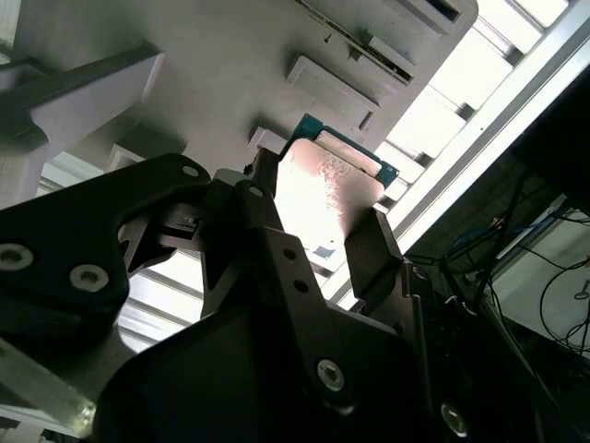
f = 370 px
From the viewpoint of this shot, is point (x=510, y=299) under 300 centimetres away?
yes
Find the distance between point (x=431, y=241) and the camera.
131.0 centimetres
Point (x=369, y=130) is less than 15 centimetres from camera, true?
no
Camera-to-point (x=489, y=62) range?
21.9 centimetres
